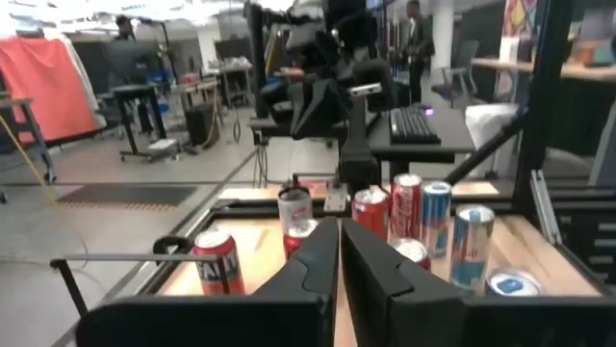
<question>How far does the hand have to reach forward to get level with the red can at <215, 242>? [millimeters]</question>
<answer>312 mm.</answer>
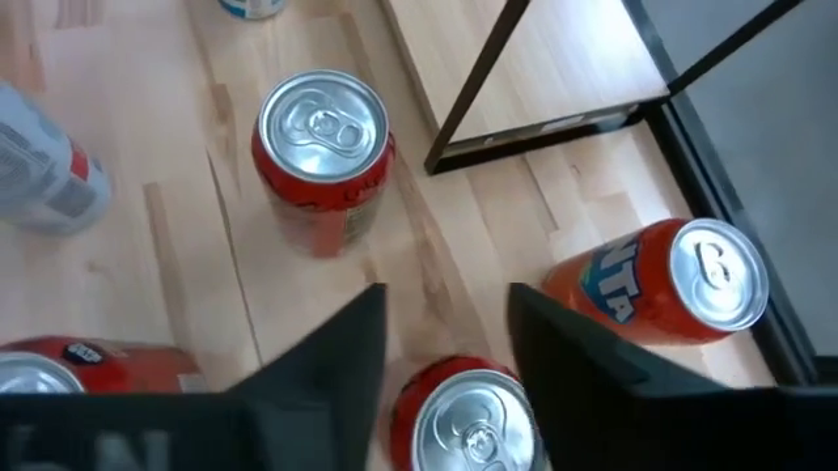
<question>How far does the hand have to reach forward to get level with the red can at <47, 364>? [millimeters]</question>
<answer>19 mm.</answer>
